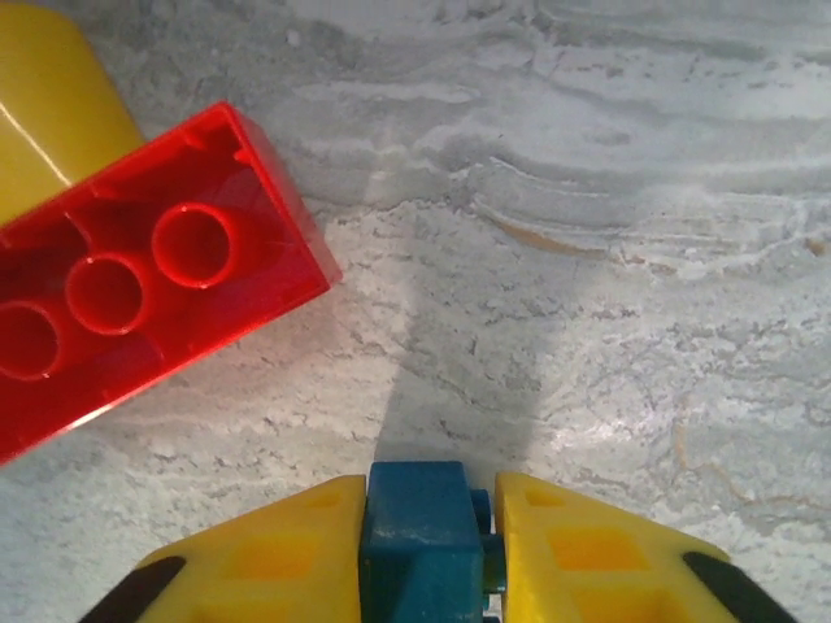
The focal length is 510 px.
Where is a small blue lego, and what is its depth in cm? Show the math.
Location: (418, 539)
Edges: (361, 541), (483, 541)
Size in the image = 483 - 361 = 122 px
Physical size: about 1.8 cm
Depth = focal length * physical size / size in the image = 510 * 1.8 / 122 = 7.5 cm
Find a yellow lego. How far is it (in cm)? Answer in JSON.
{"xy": [46, 104], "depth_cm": 8.1}
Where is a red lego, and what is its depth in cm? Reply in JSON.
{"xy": [130, 279], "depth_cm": 8.4}
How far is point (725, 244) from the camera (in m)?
0.102
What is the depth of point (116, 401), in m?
0.079
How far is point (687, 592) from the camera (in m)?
0.055
